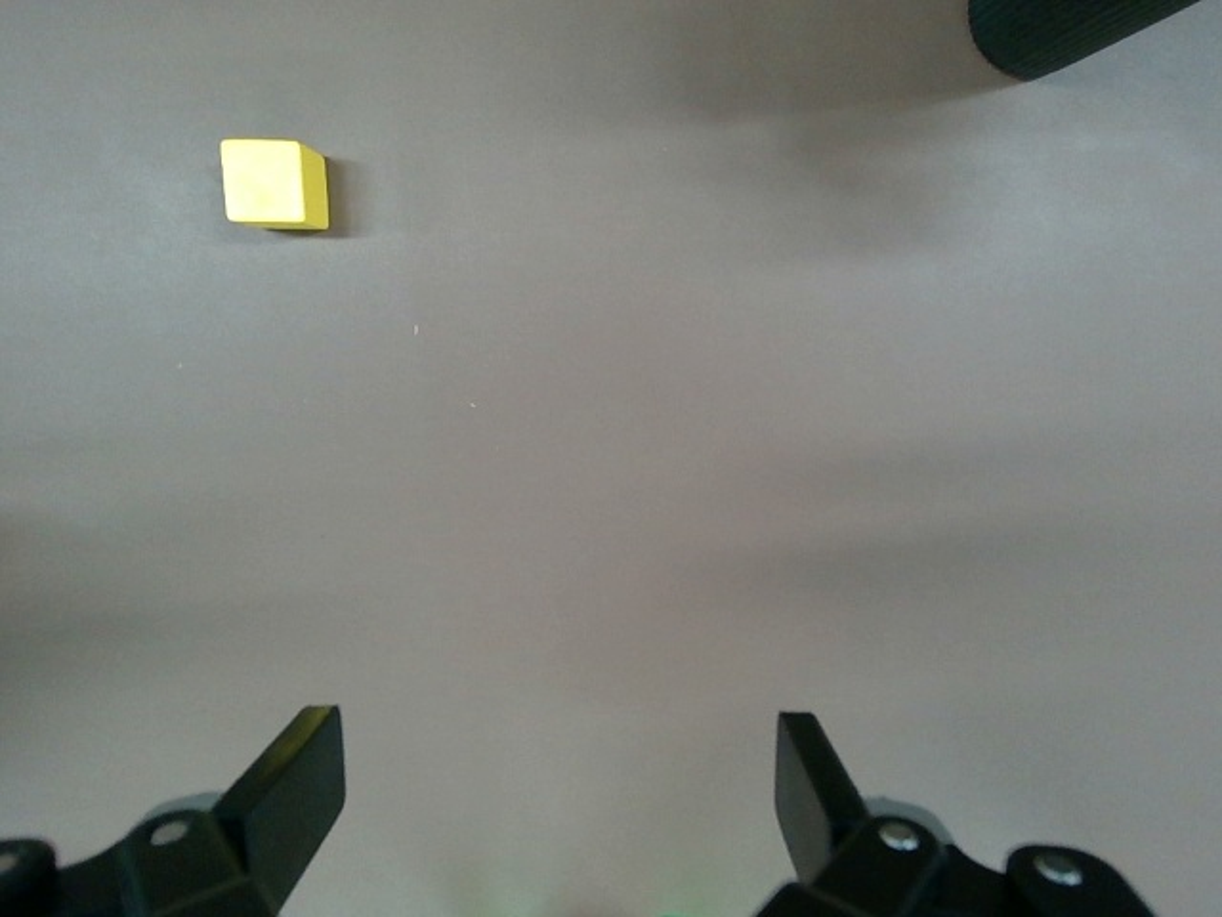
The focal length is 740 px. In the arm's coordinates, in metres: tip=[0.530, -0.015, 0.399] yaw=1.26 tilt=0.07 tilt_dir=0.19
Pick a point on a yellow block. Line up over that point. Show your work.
Yellow block: pixel (273, 176)
Going straight down, the gripper lands at: (577, 446)
Offset right in the picture ≈ -0.186 m
Offset up in the picture ≈ 0.185 m
Picture right, in the arm's axes = (cos(yaw), sin(yaw)) = (cos(1.26), sin(1.26)) = (0.306, 0.952)
Picture up, in the arm's axes = (-sin(yaw), cos(yaw)) = (-0.952, 0.306)
Move = offset right × picture right + offset up × picture up = -0.186 × (0.306, 0.952) + 0.185 × (-0.952, 0.306) = (-0.233, -0.120) m
Goal = tip + move = (0.530, -0.015) + (-0.233, -0.120) = (0.297, -0.135) m
Distance to move = √((-0.233)² + (-0.120)²) = 0.262 m
Lined up to begin with (within 0.02 m)? 0.262 ≥ 0.02, so no
